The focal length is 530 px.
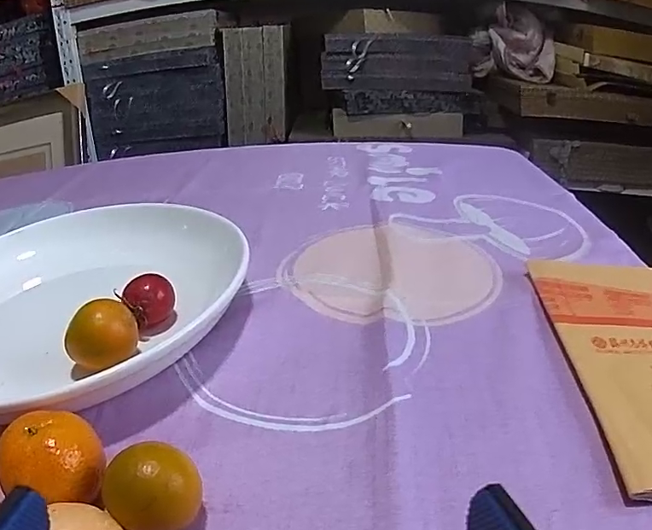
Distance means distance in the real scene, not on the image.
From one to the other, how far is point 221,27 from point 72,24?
424mm

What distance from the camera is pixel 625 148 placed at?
126.5 cm

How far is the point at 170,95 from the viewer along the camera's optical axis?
4.474ft

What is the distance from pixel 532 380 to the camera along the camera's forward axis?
0.265 meters

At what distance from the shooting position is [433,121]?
1368 mm

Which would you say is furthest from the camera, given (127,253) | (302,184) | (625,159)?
(625,159)

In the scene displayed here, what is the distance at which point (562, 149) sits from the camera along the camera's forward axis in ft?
4.210

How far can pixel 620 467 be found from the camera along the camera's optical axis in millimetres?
198

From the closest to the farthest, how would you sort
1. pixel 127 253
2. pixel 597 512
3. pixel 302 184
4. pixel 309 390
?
pixel 597 512 → pixel 309 390 → pixel 127 253 → pixel 302 184

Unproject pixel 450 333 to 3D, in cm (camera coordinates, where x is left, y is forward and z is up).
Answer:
(-7.4, 30.5, -3.9)

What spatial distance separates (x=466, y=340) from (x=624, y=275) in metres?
0.164

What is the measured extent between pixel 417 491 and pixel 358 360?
94 mm

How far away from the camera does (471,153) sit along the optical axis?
0.691 m

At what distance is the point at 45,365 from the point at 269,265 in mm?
179

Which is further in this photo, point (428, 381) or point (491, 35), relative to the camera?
point (491, 35)

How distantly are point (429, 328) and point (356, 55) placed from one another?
3.827 feet

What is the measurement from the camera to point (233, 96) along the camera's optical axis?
138.5cm

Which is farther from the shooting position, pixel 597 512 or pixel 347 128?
pixel 347 128

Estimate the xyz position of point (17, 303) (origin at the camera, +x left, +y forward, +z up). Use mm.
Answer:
(226, 338, -22)

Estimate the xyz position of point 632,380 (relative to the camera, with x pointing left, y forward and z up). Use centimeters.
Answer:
(-17.5, 25.3, -5.6)

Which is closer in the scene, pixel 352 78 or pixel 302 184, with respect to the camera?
pixel 302 184

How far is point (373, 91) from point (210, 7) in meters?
0.514

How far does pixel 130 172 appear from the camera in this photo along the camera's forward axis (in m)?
0.659
